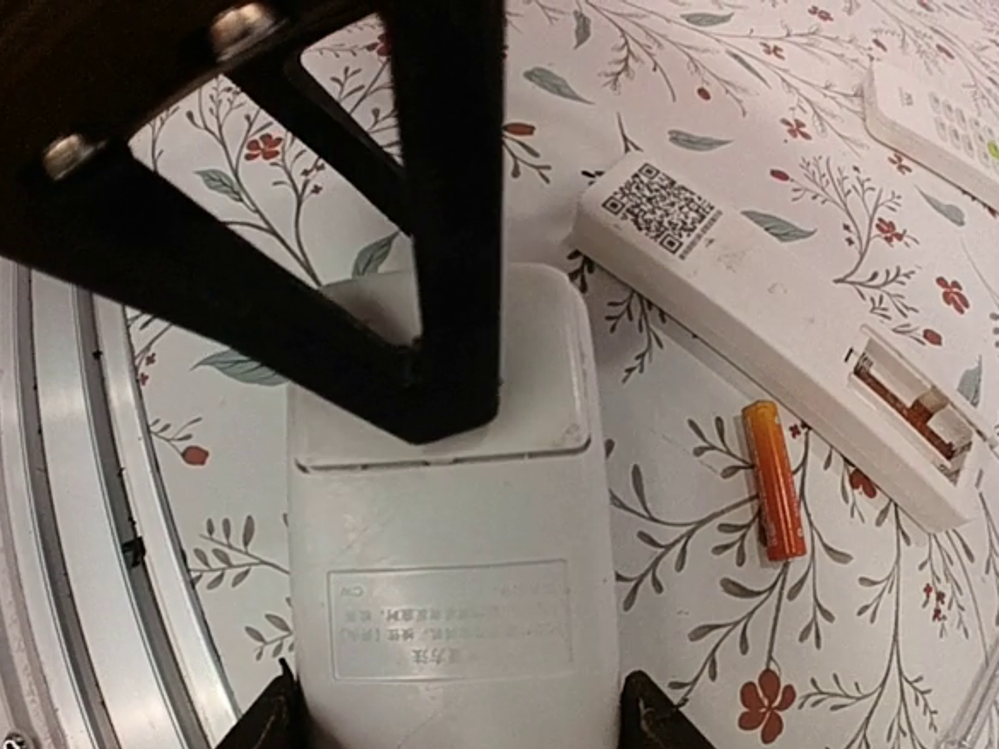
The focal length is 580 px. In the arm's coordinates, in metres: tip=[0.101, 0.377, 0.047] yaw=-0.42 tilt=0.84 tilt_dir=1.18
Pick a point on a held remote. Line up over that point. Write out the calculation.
Held remote: at (453, 563)
Going straight down, the gripper lands at: (462, 704)
Error right in the image ≈ -0.001 m
Error up in the image ≈ 0.024 m
Image right, in the arm's axes = (cos(yaw), sin(yaw)) = (cos(-0.42), sin(-0.42)) = (0.913, -0.408)
Image up, in the arm's axes = (-sin(yaw), cos(yaw)) = (0.408, 0.913)
Move = error right · image right + error up · image up = -0.001 · (0.913, -0.408) + 0.024 · (0.408, 0.913) = (0.009, 0.022) m
Goal = tip + move = (0.101, 0.377) + (0.009, 0.022) = (0.110, 0.399) m
Length of the move = √(0.009² + 0.022²) = 0.024 m
Lined up to begin with (within 0.02 m)? 0.024 ≥ 0.02, so no
